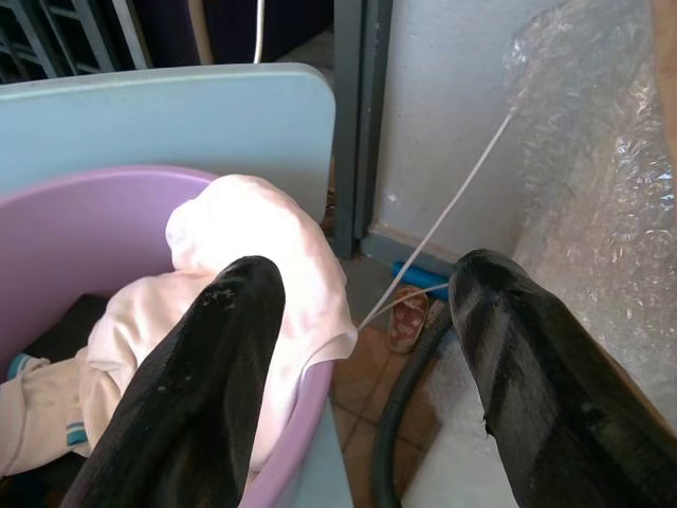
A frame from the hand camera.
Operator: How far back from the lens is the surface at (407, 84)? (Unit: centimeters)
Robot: 78.7 centimetres
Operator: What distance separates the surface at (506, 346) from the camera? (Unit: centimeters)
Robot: 7.5 centimetres
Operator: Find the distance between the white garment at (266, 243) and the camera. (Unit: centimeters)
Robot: 32.4 centimetres
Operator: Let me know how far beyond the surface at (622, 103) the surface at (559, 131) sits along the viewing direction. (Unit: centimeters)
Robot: 2.9 centimetres
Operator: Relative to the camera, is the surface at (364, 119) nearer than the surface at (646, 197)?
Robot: no
